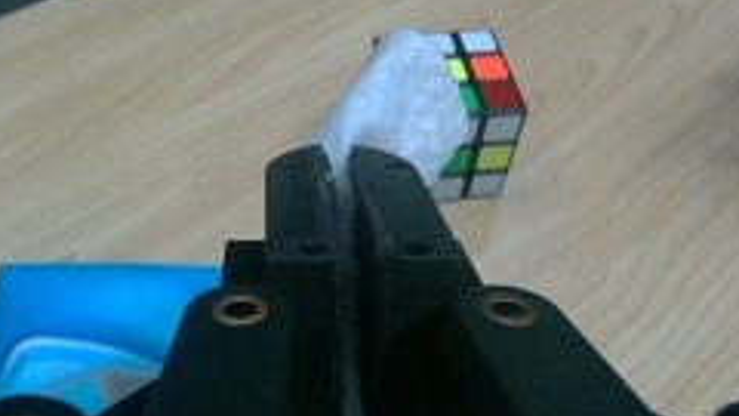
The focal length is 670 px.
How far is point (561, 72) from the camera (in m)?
0.371
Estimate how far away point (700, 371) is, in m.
0.257
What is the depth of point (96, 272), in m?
0.218
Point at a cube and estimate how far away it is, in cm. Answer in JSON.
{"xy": [475, 174], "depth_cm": 30.3}
